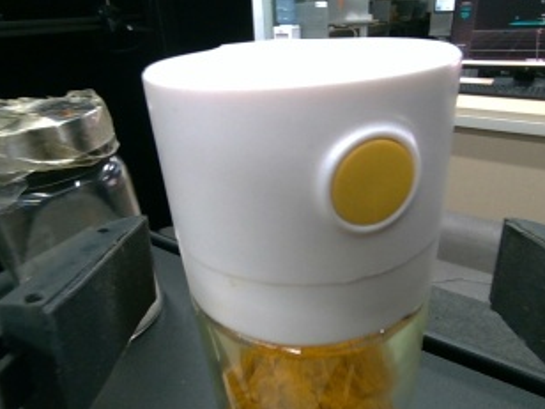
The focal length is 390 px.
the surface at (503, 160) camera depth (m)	1.3
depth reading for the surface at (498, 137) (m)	1.3
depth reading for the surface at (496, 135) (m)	1.3
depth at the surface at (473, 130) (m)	1.4
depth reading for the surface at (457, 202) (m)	1.5
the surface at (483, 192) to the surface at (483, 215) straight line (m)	0.1
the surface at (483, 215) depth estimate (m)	1.5
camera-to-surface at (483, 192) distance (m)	1.4
